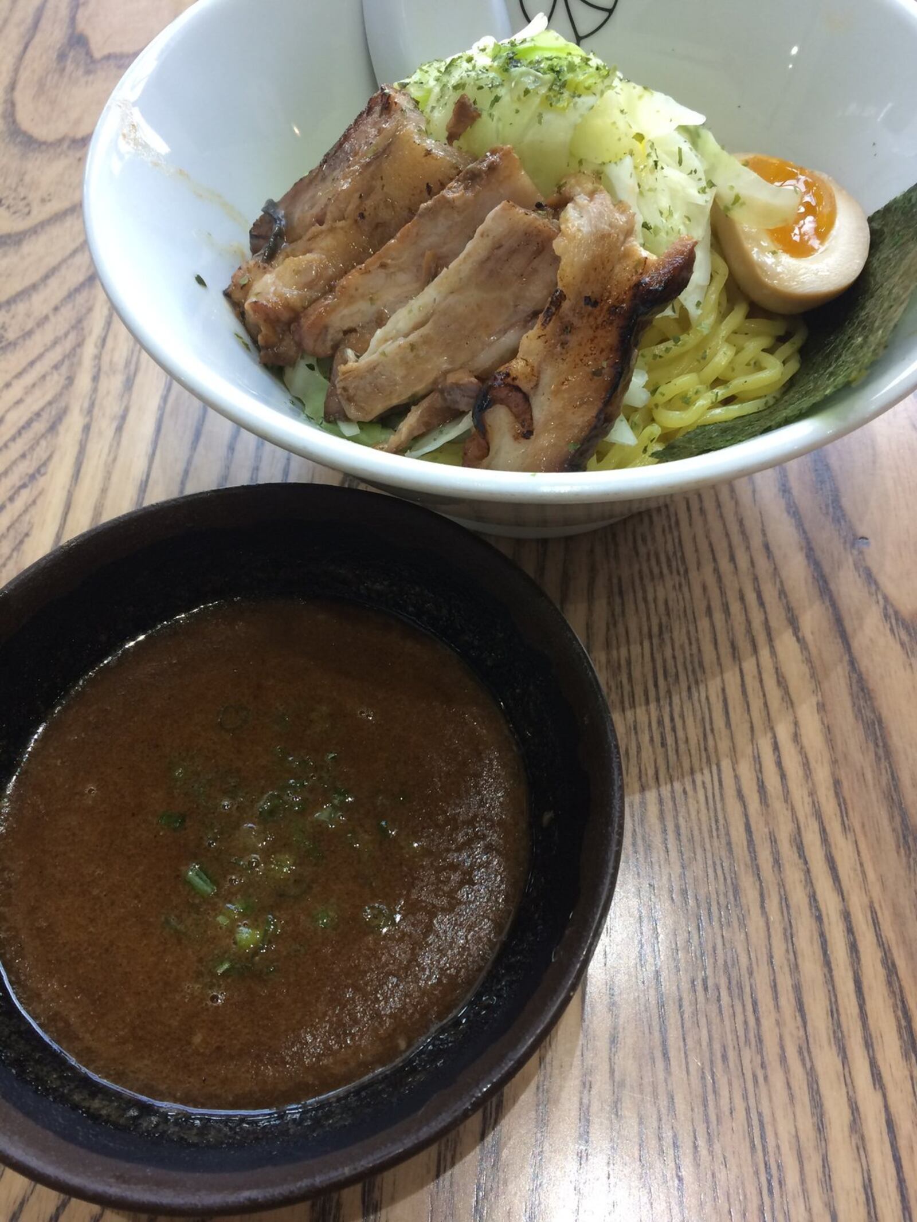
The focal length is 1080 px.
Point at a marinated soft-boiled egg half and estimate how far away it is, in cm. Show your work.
Location: (798, 242)
Edges: (751, 298), (840, 186)
Apparent size = sqrt((840 - 751)^2 + (298 - 186)^2) = 143 px
Physical size: about 4.3 cm
Distance = focal length * physical size / apparent size = 1080 * 4.3 / 143 = 32.5 cm
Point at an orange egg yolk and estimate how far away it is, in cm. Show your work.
Location: (808, 207)
Edges: (774, 157), (819, 250)
Apparent size = sqrt((819 - 774)^2 + (250 - 157)^2) = 103 px
Physical size: about 3.1 cm
Distance = focal length * physical size / apparent size = 1080 * 3.1 / 103 = 32.5 cm
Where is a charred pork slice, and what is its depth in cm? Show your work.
Location: (577, 345)
Edges: (511, 470), (634, 217)
Apparent size = sqrt((634 - 511)^2 + (470 - 217)^2) = 281 px
Physical size: about 7.2 cm
Distance = focal length * physical size / apparent size = 1080 * 7.2 / 281 = 27.7 cm
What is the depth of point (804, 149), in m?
0.36
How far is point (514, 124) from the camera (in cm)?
30.4
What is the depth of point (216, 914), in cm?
25.8
